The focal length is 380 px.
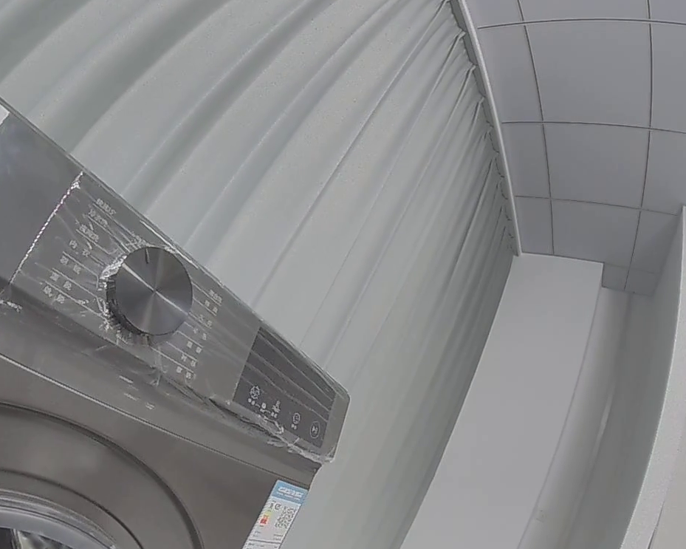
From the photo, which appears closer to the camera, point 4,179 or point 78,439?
point 4,179

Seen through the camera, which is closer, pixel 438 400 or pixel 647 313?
pixel 438 400

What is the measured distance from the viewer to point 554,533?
1895 mm

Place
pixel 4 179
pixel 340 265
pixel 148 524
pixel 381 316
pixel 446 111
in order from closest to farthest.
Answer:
pixel 4 179 < pixel 148 524 < pixel 340 265 < pixel 381 316 < pixel 446 111

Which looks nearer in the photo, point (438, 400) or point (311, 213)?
point (311, 213)

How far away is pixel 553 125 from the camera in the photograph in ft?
7.225

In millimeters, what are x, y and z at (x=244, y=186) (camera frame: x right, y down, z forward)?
(-249, -235, 1003)

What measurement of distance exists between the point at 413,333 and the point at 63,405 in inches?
66.87

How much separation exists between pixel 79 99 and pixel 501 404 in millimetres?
2713

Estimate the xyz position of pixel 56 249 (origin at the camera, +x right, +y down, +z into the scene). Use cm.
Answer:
(-17.1, -2.5, 20.1)

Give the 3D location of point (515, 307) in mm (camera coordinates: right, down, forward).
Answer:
(1347, 205, 2916)

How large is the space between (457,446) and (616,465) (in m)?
1.121

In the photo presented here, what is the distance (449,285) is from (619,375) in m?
1.614

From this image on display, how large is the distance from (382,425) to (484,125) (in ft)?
6.323

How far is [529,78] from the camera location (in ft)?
6.698

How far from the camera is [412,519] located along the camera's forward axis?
212.2 centimetres

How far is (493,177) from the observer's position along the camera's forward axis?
2.612 metres

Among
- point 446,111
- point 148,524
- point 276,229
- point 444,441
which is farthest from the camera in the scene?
point 444,441

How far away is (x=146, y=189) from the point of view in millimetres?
784

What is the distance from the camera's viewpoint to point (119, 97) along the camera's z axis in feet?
2.467

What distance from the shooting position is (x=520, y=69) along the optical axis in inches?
79.61

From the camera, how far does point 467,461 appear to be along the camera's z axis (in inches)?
89.88

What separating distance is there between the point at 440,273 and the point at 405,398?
66.3cm
